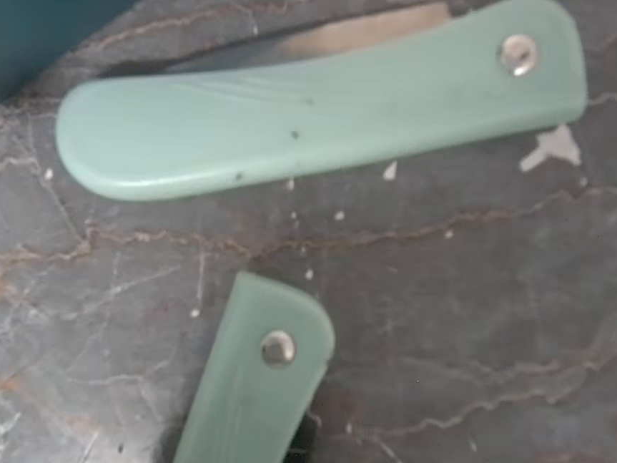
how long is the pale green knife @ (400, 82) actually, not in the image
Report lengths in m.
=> 0.096 m.
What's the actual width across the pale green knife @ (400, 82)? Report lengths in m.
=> 0.027 m.
